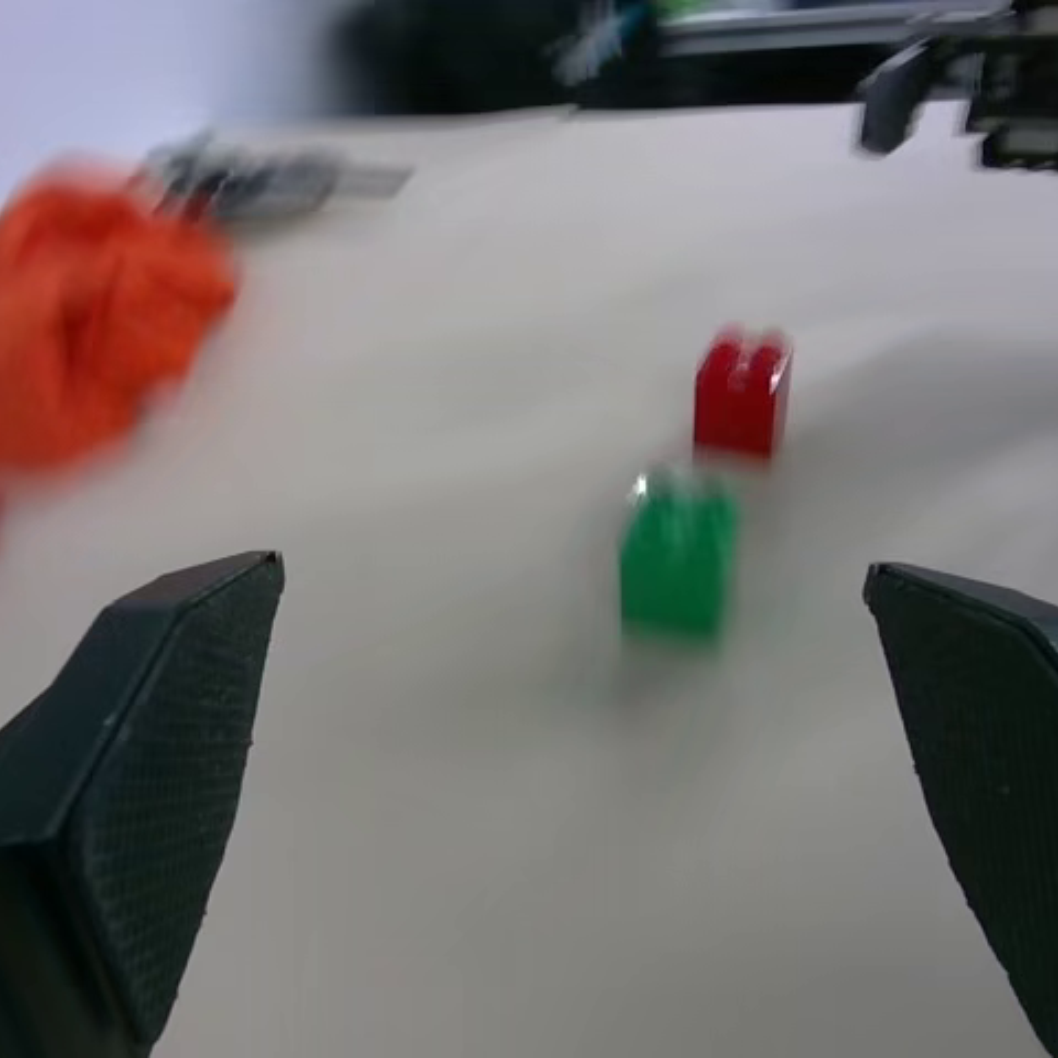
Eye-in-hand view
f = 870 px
Question: Would lifting the red cube at (743, 380) straight up in the picture leave it on the right side of the image?
Options: no | yes
Answer: yes

Question: Which side of the image is free of the red cube at (743, 380), left or right?
Options: left | right
Answer: left

